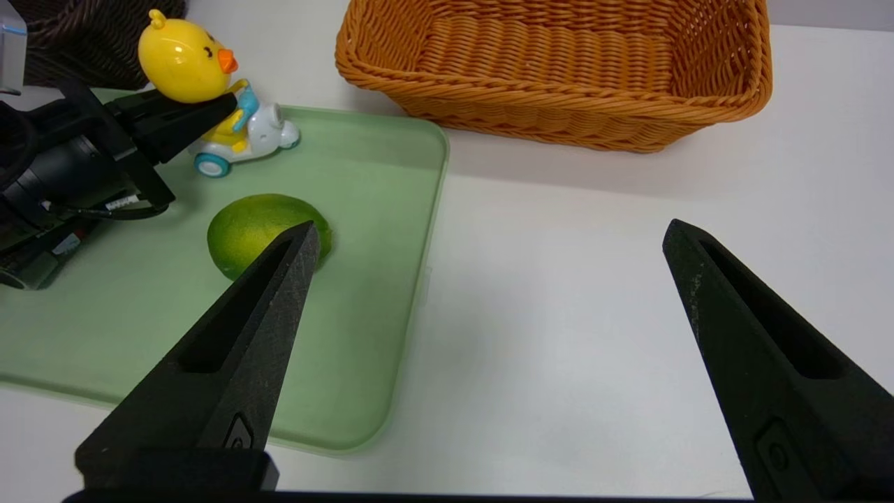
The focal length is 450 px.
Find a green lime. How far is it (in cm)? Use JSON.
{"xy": [255, 217], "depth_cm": 29.8}
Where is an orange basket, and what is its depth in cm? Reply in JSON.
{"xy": [597, 74], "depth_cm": 39.9}
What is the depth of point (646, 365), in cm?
30.4
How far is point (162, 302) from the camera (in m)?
0.346
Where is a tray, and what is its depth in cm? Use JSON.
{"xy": [91, 329], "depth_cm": 34.1}
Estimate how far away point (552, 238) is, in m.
0.348
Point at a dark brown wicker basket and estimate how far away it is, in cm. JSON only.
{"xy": [85, 32], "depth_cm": 35.7}
